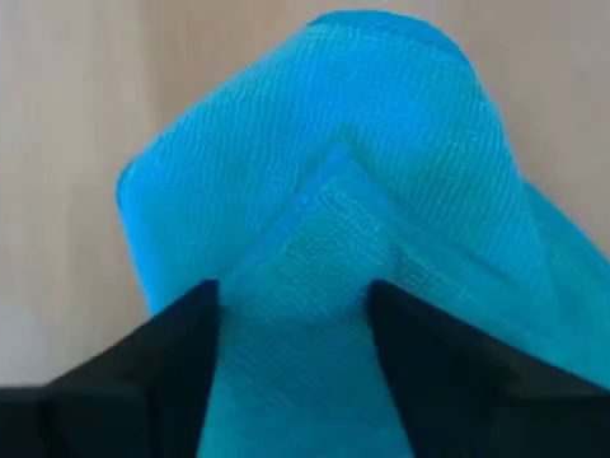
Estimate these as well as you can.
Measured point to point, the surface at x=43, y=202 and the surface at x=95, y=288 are 3 centimeters apart.
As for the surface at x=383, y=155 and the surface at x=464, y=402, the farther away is the surface at x=383, y=155.
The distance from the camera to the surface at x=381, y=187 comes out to 10 centimeters.
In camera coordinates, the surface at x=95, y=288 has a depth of 12 centimeters.
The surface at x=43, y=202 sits 13 centimeters from the camera.
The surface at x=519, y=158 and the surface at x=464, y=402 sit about 8 centimeters from each other.
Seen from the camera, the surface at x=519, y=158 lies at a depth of 12 centimeters.
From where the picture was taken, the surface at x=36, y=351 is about 12 centimeters away.
